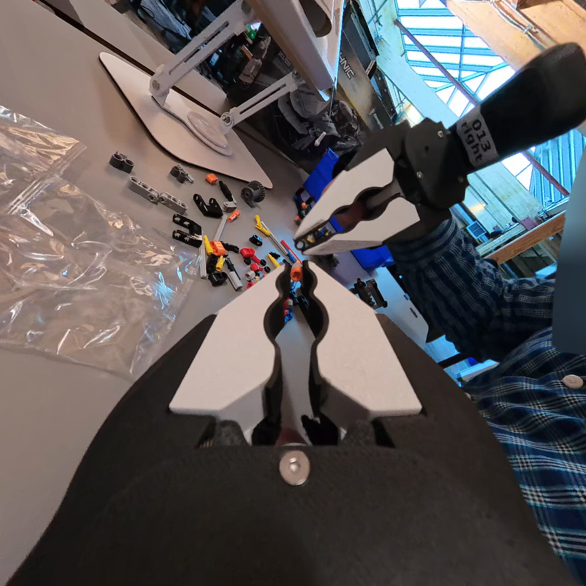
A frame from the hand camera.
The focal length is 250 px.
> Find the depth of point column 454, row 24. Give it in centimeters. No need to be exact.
459 centimeters
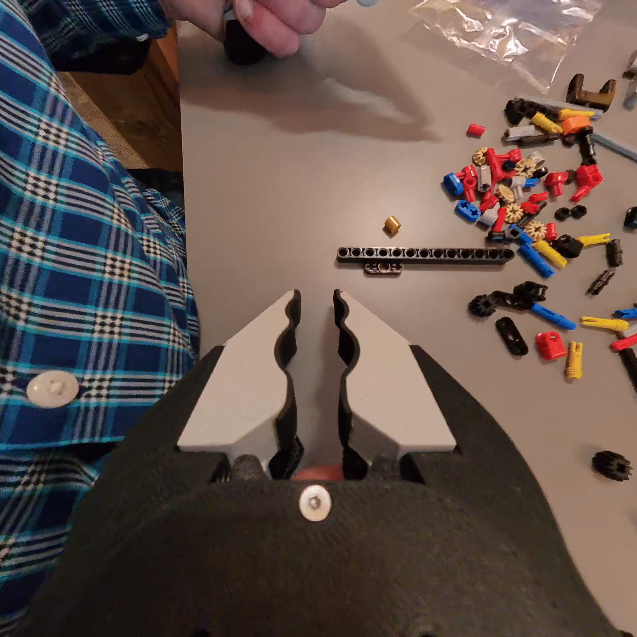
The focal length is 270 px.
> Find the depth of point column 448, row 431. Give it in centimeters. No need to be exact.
7 centimeters
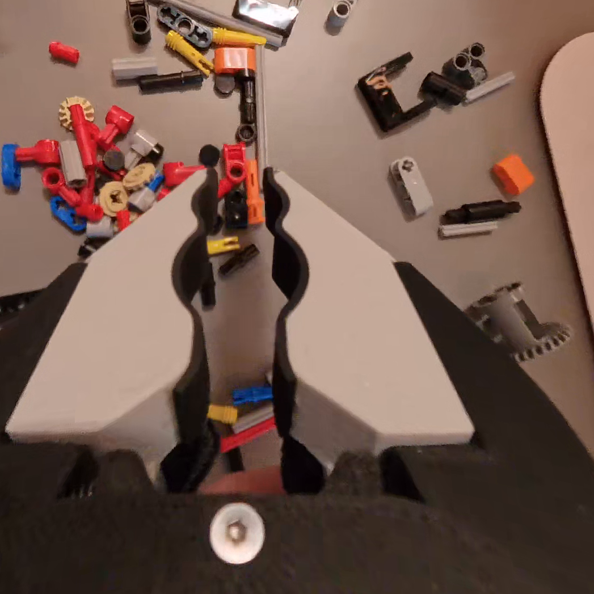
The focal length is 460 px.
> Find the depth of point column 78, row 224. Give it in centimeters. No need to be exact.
16 centimeters
